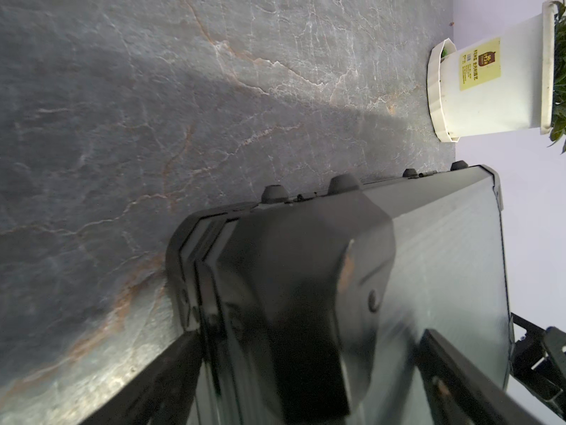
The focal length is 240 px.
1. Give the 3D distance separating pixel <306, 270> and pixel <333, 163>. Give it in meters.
around 0.171m
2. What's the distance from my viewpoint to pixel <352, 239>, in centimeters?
around 6.8cm
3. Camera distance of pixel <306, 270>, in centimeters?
around 6.4cm
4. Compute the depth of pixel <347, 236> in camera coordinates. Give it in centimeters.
around 6.8cm
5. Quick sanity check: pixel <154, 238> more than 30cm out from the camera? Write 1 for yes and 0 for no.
0
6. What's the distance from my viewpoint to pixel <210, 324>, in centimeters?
around 8.6cm
